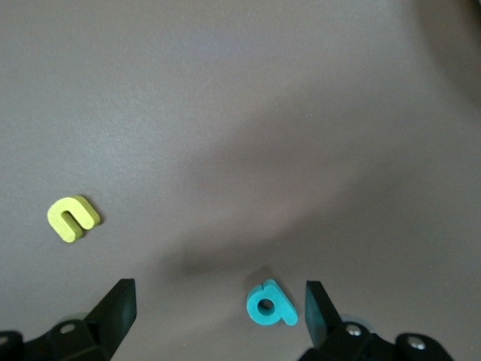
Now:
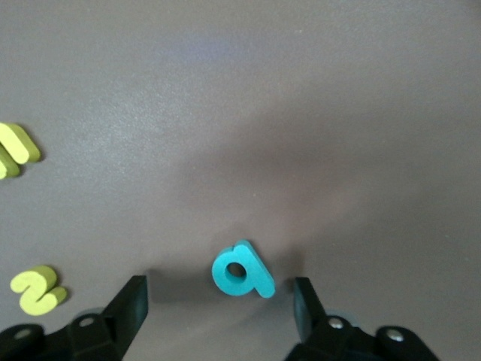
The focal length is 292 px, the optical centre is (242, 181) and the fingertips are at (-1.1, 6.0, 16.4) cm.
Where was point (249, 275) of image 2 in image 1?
[277, 307]
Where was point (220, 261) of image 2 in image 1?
[252, 299]
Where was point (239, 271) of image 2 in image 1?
[269, 304]
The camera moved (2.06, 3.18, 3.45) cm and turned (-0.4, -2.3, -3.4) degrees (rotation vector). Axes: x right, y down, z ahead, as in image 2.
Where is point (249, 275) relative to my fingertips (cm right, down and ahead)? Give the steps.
Same point in image 1: (277, 307)
Lens distortion: small
With the camera's turn undone = (277, 307) rotated by (0.4, 2.3, 3.4) degrees = (281, 307)
Shift in x = 281 - 249 = 32 px
Pixels from centre = 281 - 242 = 39 px
Depth = (focal length * move right - pixels from centre * move ahead) / shift = (292 * 2.06 - 39 * 3.45) / 32 = (601.52 - 134.55) / 32 = 466.97 / 32 = 14.6 cm
Right of the camera = (x - centre x) * depth / focal length = (249 - 242) * 14.6 / 292 = 0.4 cm
Down from the camera = (y - centre y) * depth / focal length = (275 - 181) * 14.6 / 292 = 4.7 cm
From the fingertips = (right, down, depth) - fingertips = (0.4, 4.7, 14.6) - (-1.1, 6.0, 16.4) = (1.5, -1.3, -1.8) cm
Between the fingers? maybe
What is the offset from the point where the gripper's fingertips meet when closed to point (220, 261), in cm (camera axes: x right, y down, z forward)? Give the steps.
Same point in image 1: (252, 299)
Lens distortion: small
With the camera's turn undone = (252, 299) rotated by (0.4, 2.3, 3.4) degrees = (257, 298)
Shift in x = 257 - 220 = 37 px
Pixels from centre = 257 - 242 = 15 px
Depth = (focal length * move right - pixels from centre * move ahead) / shift = (292 * 2.06 - 15 * 3.45) / 37 = (601.52 - 51.75) / 37 = 549.77 / 37 = 14.9 cm
Right of the camera = (x - centre x) * depth / focal length = (220 - 242) * 14.9 / 292 = -1.1 cm
Down from the camera = (y - centre y) * depth / focal length = (261 - 181) * 14.9 / 292 = 4.1 cm
From the fingertips = (right, down, depth) - fingertips = (-1.1, 4.1, 14.9) - (-1.1, 6.0, 16.4) = (0.0, -1.9, -1.5) cm
Between the fingers? no
